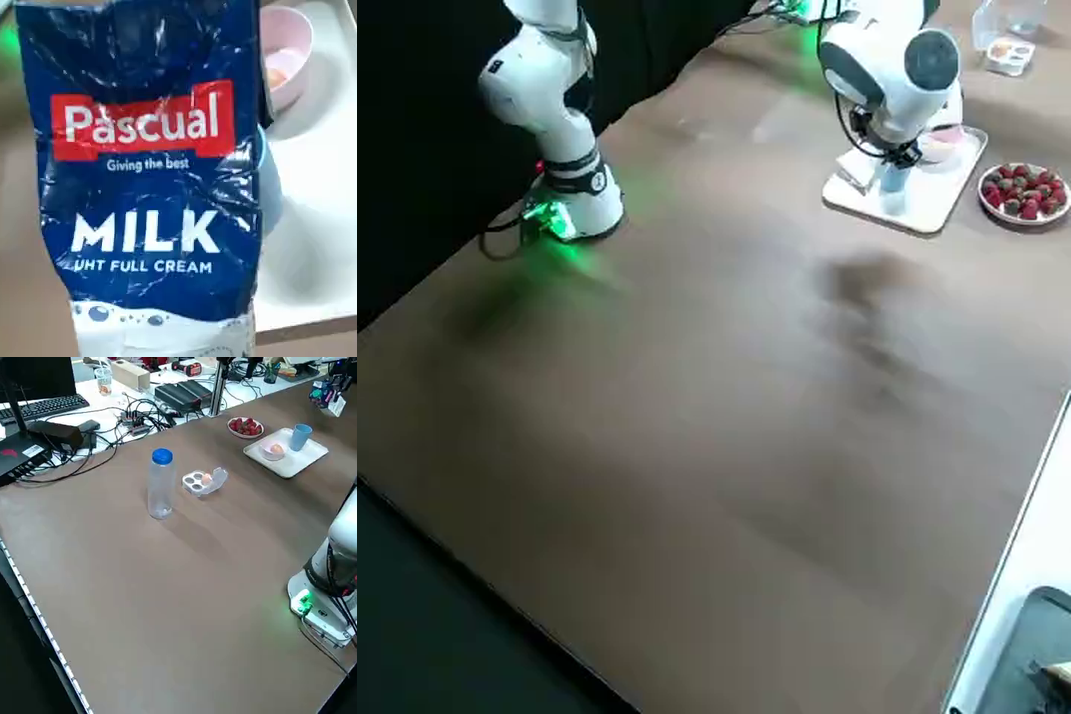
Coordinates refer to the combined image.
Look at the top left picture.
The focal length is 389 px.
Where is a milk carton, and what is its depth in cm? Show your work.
Pixel: (154, 189)
Edge pixels: (43, 237), (260, 225)
Size in pixels = sqrt((260 - 43)^2 + (237 - 225)^2) = 217 px
Real size ≈ 5.5 cm
Distance = focal length * real size / size in pixels = 389 * 5.5 / 217 = 9.9 cm
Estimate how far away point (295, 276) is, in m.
0.341
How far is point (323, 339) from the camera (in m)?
0.317
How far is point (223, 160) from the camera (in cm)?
9.4
